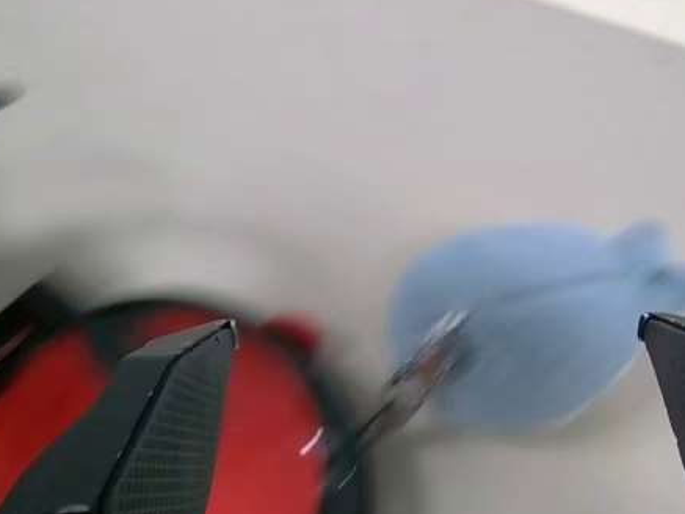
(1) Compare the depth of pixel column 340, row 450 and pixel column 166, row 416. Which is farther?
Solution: Pixel column 340, row 450.
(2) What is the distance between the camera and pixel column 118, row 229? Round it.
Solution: 30 centimeters.
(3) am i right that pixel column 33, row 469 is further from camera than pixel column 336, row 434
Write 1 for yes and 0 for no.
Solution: 0
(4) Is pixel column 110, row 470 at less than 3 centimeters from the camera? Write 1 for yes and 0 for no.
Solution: 0
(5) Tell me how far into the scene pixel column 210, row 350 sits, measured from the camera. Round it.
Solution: 9 centimeters.
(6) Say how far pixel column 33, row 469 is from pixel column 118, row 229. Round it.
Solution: 25 centimeters.
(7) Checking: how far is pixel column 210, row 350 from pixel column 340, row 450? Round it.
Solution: 13 centimeters.
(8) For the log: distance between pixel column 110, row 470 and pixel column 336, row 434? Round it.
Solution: 15 centimeters.
